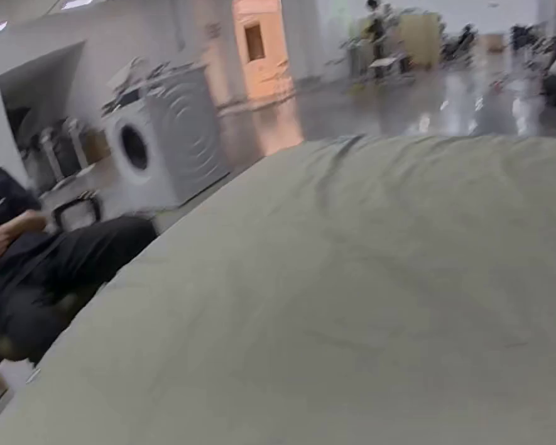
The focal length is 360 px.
Prompt: How far away does the point at (x=360, y=330) sit from the point where this was shot?
Response: around 0.37m

Prompt: From this vantage point, how far off is the point at (x=183, y=31)?
Response: around 6.62m

Prompt: Which is the closer of the two, the point at (x=198, y=198) or the point at (x=379, y=131)?
Response: the point at (x=198, y=198)

Prompt: please estimate depth for the point at (x=173, y=383)
Response: around 0.39m

Prompt: Where along the depth axis is the point at (x=441, y=118), counting from the camera?
Response: around 3.20m

